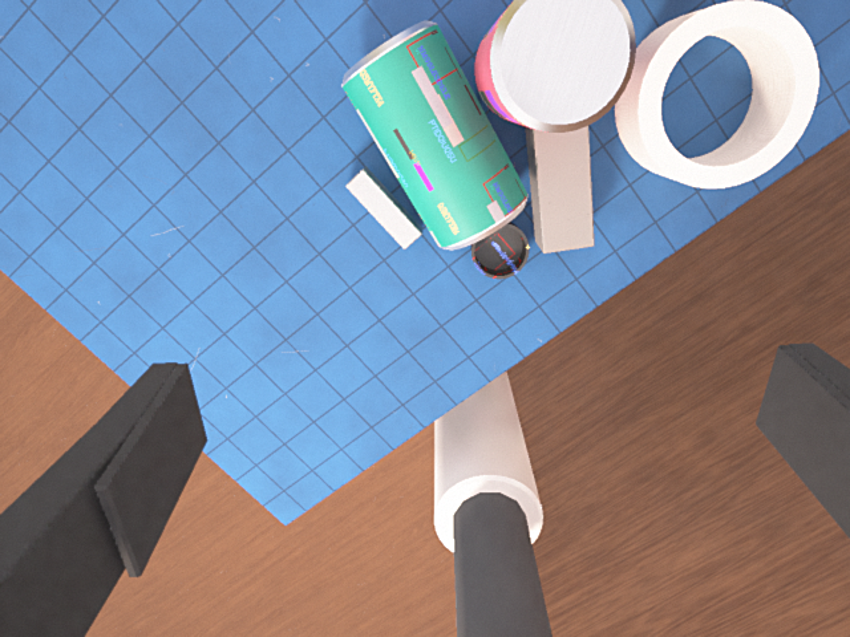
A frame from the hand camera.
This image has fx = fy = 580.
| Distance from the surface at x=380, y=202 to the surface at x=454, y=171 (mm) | 72 |
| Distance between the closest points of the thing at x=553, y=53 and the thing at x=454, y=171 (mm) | 5 |
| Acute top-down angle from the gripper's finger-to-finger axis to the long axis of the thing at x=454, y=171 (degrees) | 61 |
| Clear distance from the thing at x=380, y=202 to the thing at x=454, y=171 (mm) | 10 |
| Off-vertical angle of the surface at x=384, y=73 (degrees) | 80 |
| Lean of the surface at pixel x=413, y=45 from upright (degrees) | 62 |
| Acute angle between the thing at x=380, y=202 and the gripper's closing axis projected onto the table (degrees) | 50 |
